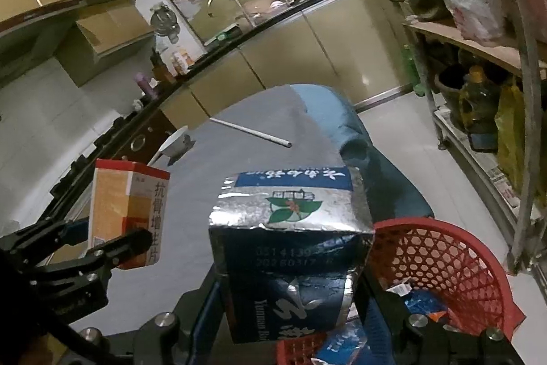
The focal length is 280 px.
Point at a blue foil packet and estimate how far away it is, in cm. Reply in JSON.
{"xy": [291, 235], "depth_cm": 8.5}
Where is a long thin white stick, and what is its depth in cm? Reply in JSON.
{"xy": [259, 134], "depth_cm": 55.7}
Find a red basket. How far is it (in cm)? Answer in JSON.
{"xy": [443, 259], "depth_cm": 28.6}
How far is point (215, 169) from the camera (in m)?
0.561
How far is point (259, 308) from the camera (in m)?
0.101
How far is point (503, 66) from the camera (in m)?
0.340
